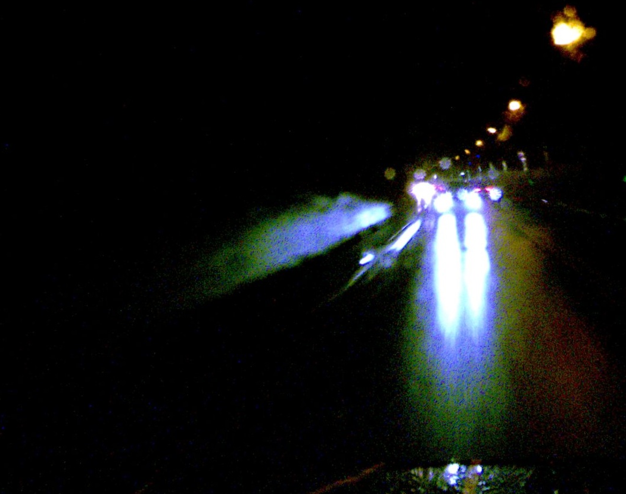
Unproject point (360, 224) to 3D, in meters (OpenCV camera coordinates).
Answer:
(1.27, -0.62, 15.87)

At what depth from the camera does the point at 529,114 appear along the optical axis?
80.9 feet

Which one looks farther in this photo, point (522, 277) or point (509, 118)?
point (509, 118)

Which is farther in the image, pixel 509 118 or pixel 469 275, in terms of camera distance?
pixel 509 118

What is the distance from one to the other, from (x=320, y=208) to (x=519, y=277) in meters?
5.04

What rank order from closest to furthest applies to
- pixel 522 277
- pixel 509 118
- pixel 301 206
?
pixel 522 277 → pixel 301 206 → pixel 509 118

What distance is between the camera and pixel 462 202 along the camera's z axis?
27.1 m

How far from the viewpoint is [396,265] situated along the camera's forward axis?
11451 millimetres

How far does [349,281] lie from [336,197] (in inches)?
200

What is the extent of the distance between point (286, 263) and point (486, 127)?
2440 centimetres

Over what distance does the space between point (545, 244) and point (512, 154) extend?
4240 centimetres

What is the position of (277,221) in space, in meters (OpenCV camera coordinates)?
(-0.59, -0.45, 9.94)

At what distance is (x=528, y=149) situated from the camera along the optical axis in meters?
43.7

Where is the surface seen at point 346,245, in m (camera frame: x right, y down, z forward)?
(0.80, -0.02, 14.08)

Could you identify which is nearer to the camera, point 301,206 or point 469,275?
point 469,275

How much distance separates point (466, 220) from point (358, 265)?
708 inches

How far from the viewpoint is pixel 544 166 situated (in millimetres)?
39545

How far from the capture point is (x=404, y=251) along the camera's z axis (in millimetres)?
13448

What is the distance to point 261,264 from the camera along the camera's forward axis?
9062mm

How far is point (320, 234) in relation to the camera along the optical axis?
12101 mm

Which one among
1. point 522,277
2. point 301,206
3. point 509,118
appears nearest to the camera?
point 522,277

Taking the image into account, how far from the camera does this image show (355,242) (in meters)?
14.6

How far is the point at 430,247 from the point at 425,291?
588cm
